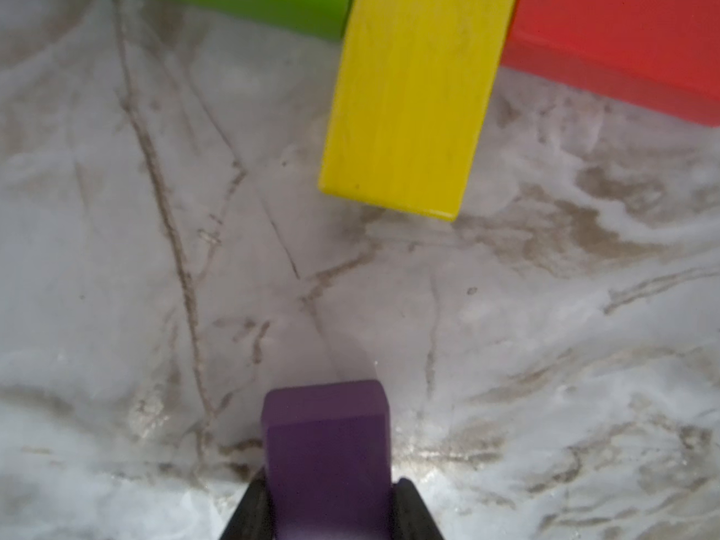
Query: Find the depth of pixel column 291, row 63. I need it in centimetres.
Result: 8.0 centimetres.
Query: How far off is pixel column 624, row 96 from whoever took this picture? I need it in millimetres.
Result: 87 millimetres.
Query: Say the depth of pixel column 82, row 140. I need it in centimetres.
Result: 7.6 centimetres.
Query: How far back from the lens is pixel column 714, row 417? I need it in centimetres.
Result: 11.5 centimetres.
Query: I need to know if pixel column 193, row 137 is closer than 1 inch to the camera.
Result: No.
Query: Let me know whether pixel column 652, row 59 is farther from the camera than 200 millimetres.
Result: No.
